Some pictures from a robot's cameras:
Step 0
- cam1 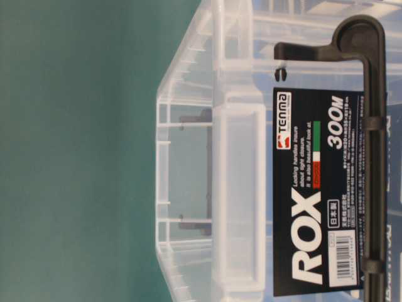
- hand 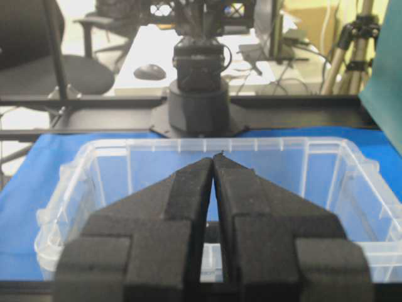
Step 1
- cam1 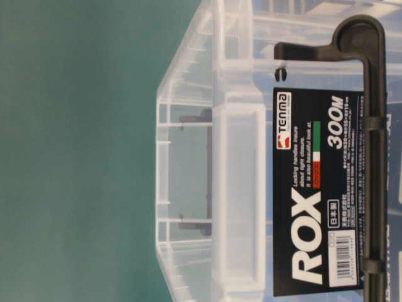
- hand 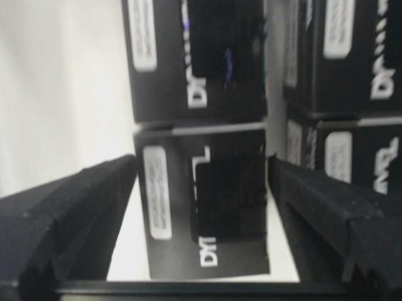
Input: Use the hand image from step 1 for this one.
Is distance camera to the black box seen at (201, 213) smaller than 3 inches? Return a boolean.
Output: false
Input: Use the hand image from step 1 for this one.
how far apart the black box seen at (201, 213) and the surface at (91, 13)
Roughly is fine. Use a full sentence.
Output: Measured in 3D, the distance from the black box seen at (201, 213) to the surface at (91, 13) is 4 inches.
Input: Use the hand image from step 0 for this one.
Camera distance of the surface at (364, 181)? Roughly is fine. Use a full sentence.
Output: Along the camera's viewing axis, the surface at (364, 181) is 16 inches out.
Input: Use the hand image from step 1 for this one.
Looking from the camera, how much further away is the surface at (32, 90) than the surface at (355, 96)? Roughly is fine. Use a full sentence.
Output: The difference in camera distance, the surface at (32, 90) minus the surface at (355, 96), is 2 inches.
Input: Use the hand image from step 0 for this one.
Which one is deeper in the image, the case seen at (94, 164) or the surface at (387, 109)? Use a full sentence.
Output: When the surface at (387, 109) and the case seen at (94, 164) are compared by camera distance, the farther is the surface at (387, 109).
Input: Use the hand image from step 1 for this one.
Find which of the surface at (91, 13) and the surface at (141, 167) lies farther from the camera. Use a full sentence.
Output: When the surface at (91, 13) and the surface at (141, 167) are compared by camera distance, the farther is the surface at (91, 13).
